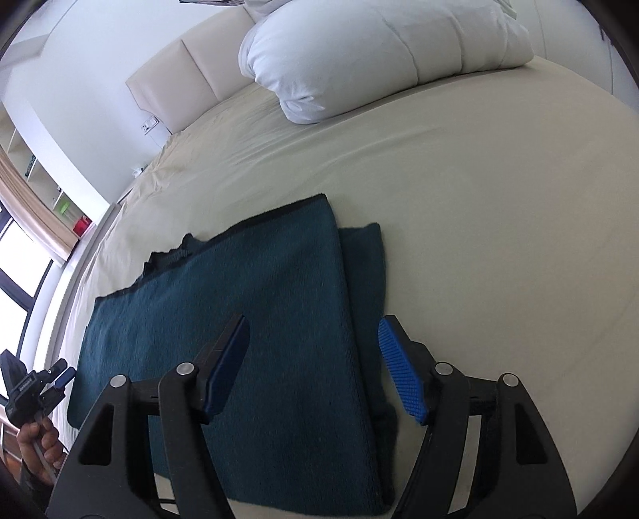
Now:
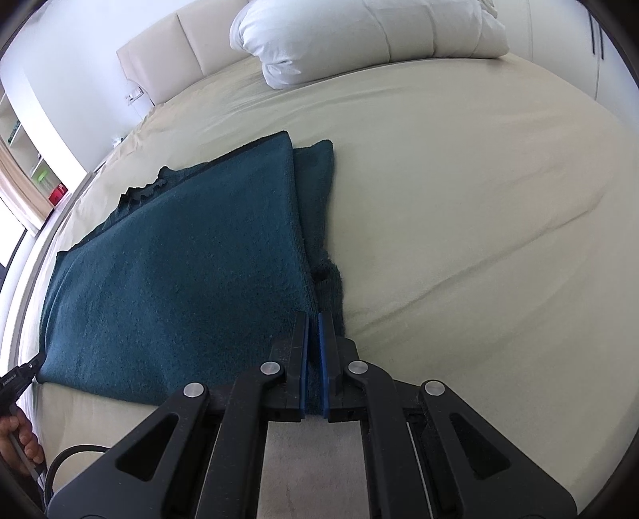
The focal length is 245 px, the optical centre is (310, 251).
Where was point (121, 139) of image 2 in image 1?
[141, 169]
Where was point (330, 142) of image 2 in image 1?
[377, 225]
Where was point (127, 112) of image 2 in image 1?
[145, 141]
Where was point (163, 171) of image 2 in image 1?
[187, 240]
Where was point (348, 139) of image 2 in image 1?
[393, 212]
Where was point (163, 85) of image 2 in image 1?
[178, 113]
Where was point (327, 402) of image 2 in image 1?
on the gripper
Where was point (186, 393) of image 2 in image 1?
on the gripper
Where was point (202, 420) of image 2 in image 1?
on the gripper
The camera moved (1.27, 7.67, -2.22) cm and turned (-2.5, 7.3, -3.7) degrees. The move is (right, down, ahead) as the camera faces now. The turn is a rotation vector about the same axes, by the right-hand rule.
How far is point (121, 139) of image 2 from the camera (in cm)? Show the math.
Same point in image 1: (141, 169)
Lens distortion: too large to triangulate
Depth by eye ≈ 134.4 cm
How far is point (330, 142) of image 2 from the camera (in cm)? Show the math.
Same point in image 1: (377, 225)
Lens distortion: too large to triangulate
Depth by eye ≈ 22.4 cm
